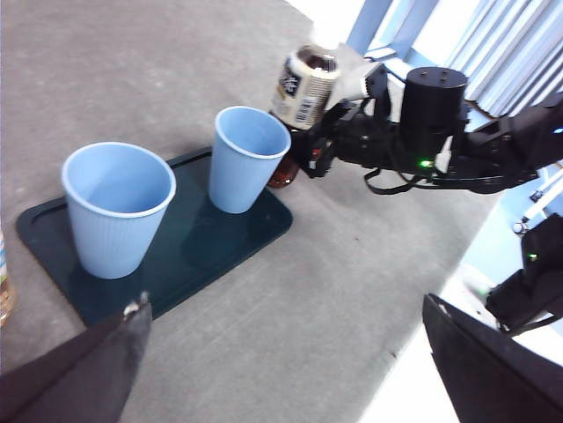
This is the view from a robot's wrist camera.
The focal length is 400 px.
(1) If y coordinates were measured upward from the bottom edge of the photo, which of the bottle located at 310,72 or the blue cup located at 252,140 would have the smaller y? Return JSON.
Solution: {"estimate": "the blue cup"}
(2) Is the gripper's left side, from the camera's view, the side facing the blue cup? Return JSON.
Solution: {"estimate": "yes"}
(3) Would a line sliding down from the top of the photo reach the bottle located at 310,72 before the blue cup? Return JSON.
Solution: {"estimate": "yes"}
